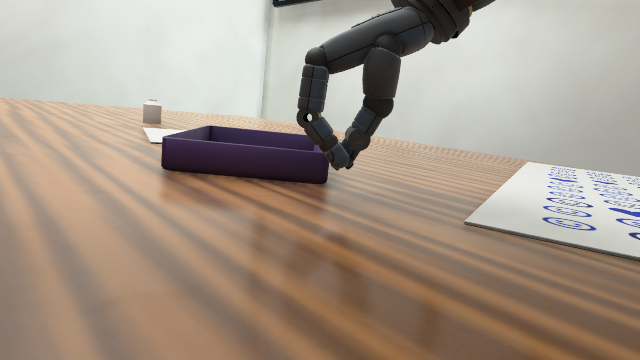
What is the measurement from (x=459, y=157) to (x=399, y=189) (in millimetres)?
502

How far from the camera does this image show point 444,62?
1.718 metres

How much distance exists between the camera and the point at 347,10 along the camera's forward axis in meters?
2.104

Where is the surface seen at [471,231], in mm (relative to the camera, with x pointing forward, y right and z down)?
(282, 99, 34)

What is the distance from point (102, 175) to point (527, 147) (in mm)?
1457

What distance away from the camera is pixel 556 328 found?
0.510 feet

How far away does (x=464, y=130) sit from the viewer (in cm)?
166.3

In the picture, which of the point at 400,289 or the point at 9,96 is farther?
the point at 9,96

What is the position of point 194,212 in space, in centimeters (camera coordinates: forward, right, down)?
(25.8, -7.5, 1.9)

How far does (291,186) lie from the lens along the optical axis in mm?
372

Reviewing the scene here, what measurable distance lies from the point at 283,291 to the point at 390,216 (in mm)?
153

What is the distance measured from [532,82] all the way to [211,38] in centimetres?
166.3

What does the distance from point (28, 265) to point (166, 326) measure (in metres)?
0.071

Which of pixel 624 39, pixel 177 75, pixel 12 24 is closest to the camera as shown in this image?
pixel 624 39

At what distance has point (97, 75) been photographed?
204.2 cm

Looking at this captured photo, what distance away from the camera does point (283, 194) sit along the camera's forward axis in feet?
1.102

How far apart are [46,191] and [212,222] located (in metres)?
0.116

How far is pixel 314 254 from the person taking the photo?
0.206 m

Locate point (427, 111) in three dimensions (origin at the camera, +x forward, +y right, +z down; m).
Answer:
(1.784, 0.444, -0.283)

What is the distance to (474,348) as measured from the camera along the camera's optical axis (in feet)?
0.445

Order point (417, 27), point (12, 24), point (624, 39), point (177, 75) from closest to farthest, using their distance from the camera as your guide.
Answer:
point (417, 27) < point (624, 39) < point (12, 24) < point (177, 75)

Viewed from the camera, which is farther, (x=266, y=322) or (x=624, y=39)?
(x=624, y=39)

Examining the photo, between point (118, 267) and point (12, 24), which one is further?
point (12, 24)
